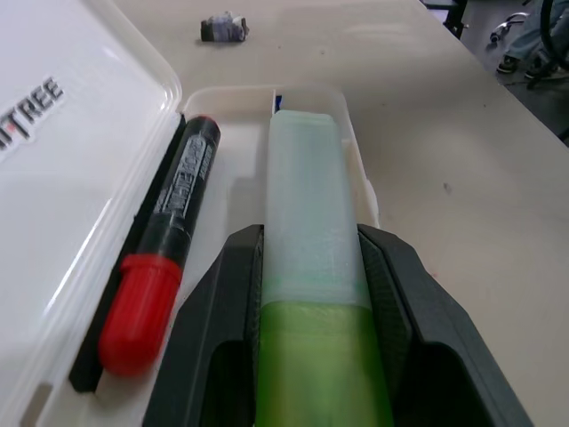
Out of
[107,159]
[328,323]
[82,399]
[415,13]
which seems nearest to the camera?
[328,323]

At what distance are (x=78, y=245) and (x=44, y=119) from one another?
42mm

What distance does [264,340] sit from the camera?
0.074m

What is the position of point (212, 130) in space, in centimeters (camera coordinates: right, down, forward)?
(-3.4, -4.1, 16.8)

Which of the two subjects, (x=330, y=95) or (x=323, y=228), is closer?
(x=323, y=228)

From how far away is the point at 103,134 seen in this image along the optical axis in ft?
0.426

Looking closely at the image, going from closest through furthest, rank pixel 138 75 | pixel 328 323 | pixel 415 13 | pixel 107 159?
1. pixel 328 323
2. pixel 107 159
3. pixel 138 75
4. pixel 415 13

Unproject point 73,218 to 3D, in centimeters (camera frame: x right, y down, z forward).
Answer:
(-6.5, 0.1, 10.7)

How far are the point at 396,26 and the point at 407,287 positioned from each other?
0.319 m

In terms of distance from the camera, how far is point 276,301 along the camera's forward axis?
7.9 centimetres

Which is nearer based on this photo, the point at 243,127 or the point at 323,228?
the point at 323,228

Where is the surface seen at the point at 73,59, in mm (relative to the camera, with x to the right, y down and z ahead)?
(-78, -58, 128)

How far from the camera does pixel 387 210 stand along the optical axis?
15.1 centimetres

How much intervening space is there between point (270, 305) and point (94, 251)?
0.209ft

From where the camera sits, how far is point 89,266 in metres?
0.104

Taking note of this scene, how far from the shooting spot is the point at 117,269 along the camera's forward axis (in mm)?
114

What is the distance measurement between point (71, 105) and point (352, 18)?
29.2cm

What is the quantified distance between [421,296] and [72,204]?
0.103 metres

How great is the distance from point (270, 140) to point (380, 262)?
0.068 metres

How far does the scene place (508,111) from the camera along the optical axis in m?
0.212

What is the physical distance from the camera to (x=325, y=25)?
0.314m

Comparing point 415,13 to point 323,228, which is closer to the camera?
point 323,228

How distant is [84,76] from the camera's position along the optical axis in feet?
0.428
